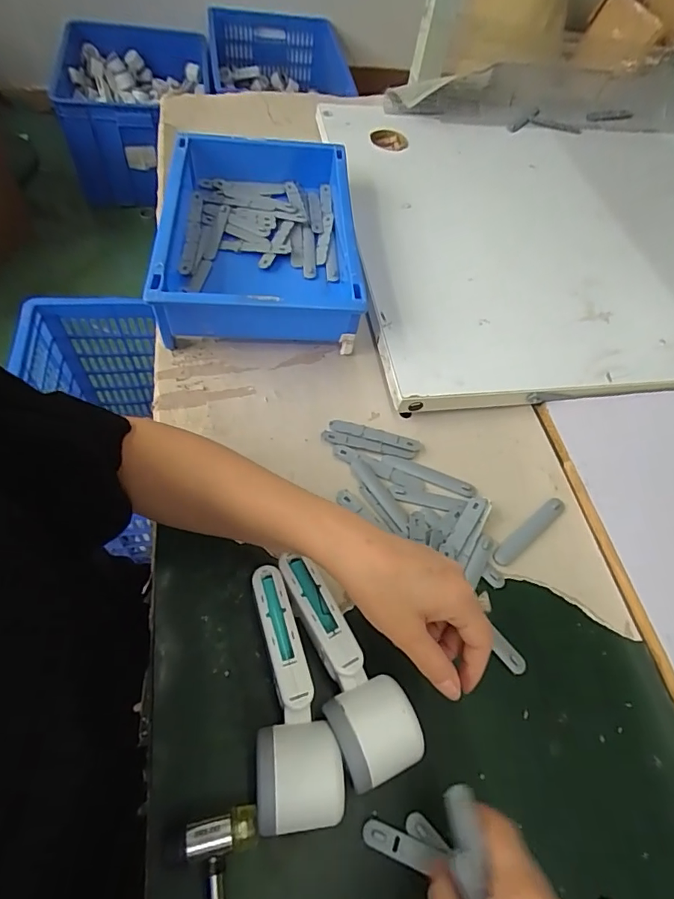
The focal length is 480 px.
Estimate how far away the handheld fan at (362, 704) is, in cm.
35.7
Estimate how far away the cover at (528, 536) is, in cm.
45.2
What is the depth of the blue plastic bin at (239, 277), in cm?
57.0
